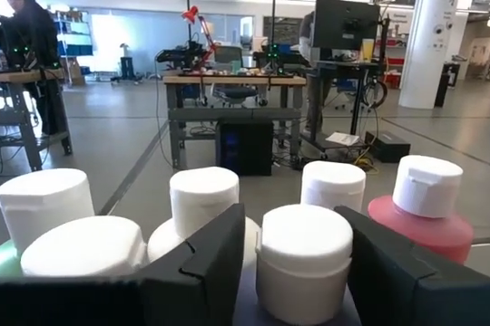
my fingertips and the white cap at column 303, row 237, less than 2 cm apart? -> no
